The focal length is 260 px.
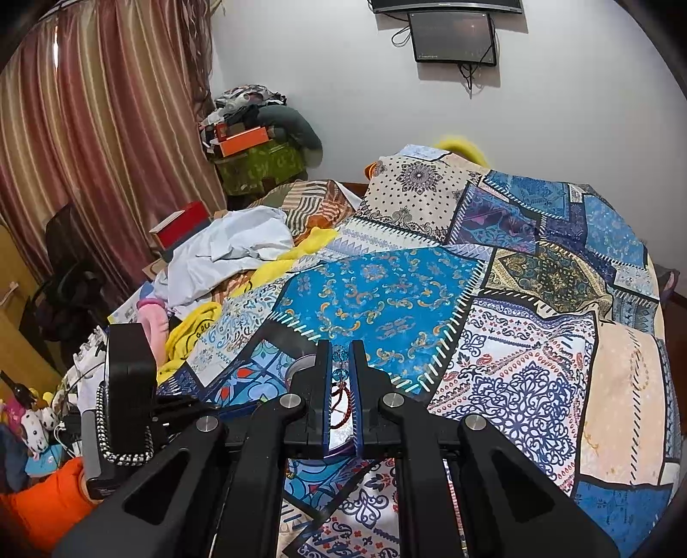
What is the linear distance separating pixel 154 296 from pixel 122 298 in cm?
103.9

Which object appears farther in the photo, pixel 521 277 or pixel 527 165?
pixel 527 165

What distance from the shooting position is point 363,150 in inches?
57.81

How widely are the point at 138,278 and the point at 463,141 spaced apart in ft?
6.826

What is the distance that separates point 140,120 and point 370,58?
4.804 feet

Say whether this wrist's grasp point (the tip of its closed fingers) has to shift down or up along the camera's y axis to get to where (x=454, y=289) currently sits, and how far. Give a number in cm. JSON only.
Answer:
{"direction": "up", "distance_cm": 3.0}

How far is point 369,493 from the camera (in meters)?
0.142

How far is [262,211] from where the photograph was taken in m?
0.964

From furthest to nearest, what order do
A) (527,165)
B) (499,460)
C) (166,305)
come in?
(527,165) → (166,305) → (499,460)

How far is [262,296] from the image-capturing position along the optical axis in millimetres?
359

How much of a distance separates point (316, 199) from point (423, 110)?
0.785m

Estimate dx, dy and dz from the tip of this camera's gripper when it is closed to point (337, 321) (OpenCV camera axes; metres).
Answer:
(0.002, 0.007, 0.179)

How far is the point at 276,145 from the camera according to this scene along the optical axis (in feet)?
4.723

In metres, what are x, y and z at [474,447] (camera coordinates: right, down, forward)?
(0.038, 0.044, 0.054)

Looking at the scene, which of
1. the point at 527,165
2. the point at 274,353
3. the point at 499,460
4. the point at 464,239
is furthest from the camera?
the point at 527,165

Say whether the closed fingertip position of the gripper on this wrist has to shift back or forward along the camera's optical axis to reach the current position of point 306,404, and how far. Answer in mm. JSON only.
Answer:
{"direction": "back", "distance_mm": 52}

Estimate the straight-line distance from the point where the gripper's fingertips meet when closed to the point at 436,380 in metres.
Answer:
0.157

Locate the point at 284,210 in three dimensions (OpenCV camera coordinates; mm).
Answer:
(-201, -296, 1023)

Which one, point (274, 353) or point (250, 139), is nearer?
point (274, 353)

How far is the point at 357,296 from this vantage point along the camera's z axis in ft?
1.083

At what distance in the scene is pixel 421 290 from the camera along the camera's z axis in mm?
320

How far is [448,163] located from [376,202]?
0.234 metres

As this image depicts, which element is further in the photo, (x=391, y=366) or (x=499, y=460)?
(x=391, y=366)

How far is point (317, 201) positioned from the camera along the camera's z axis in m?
1.016

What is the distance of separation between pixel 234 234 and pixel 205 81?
1645mm

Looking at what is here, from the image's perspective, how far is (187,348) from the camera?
21.45 inches

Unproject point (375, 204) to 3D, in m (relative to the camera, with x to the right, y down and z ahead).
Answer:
(0.093, -0.182, 0.588)
